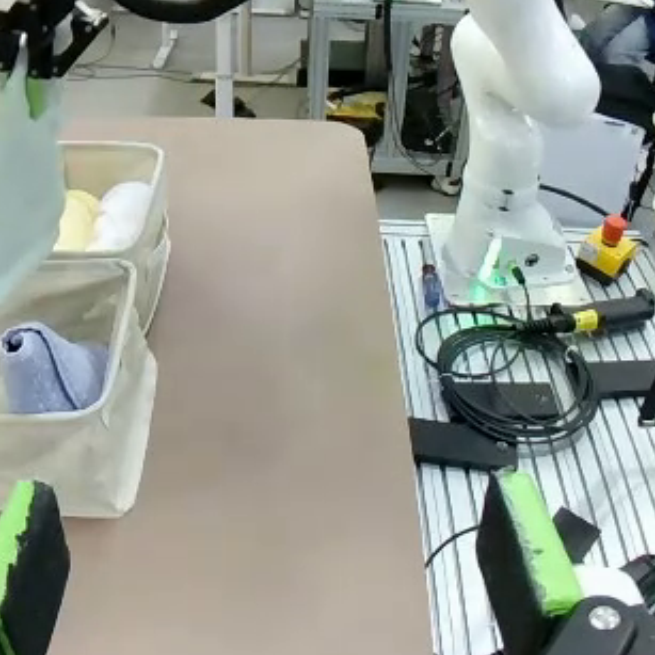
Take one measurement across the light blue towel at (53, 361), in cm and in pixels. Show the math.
Physical size ~ 6.5 cm
Edges: (53, 331), (53, 412)
Size in the image = 412 - 331 = 81 px
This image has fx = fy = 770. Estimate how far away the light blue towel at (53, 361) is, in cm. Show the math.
Distance from the camera = focal length * physical size / size in the image = 770 * 6.5 / 81 = 61.8 cm
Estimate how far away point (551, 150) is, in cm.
236.1
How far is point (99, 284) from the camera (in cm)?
76.8
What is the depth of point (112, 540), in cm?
65.7
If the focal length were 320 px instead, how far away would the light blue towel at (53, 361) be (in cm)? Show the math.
Distance from the camera = focal length * physical size / size in the image = 320 * 6.5 / 81 = 25.7 cm
